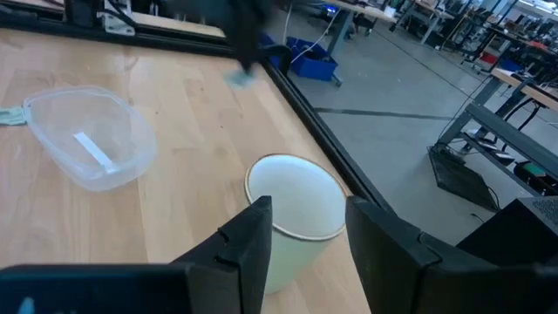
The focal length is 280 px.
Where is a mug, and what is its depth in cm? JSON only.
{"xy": [285, 177], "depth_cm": 24.5}
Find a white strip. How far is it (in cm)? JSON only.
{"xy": [88, 144], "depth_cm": 34.3}
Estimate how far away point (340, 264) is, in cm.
33.9
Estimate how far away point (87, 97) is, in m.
0.366
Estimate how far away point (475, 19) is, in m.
4.701
